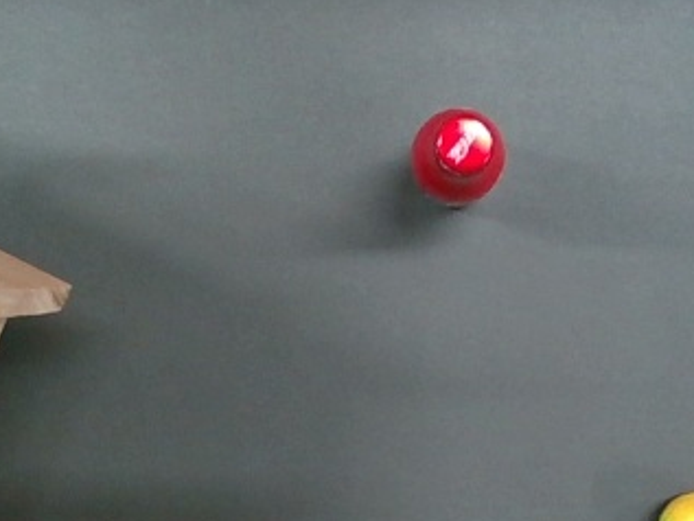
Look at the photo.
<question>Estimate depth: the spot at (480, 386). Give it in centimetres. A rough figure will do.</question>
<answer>59 centimetres</answer>
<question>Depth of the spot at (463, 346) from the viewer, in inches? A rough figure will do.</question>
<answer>23 inches</answer>
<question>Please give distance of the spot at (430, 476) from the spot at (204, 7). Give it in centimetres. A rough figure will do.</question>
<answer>36 centimetres</answer>
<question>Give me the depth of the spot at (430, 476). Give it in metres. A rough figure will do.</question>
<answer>0.60 metres</answer>
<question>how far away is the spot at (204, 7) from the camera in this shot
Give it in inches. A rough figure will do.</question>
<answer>23 inches</answer>
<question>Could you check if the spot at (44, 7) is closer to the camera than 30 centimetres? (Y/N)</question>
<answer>N</answer>
